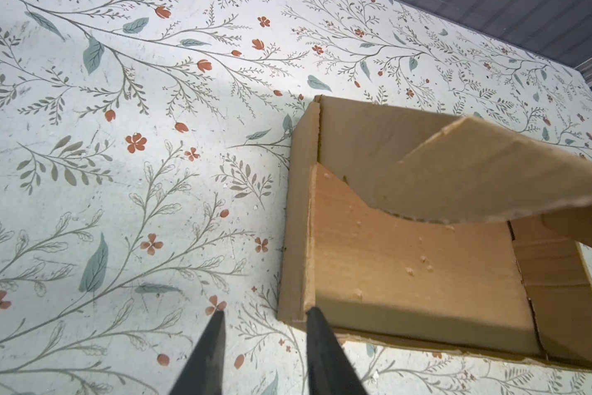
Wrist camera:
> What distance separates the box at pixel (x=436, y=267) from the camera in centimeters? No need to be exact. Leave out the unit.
27
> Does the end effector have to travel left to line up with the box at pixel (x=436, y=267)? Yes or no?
No
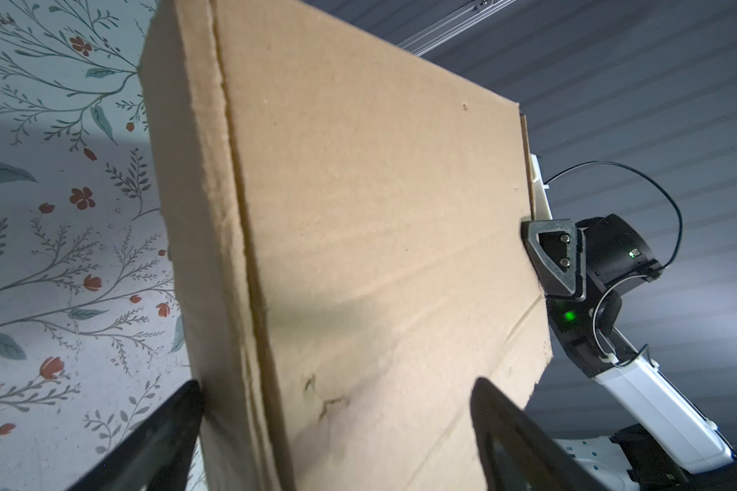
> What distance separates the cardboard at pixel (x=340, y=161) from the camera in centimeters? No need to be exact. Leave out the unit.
10
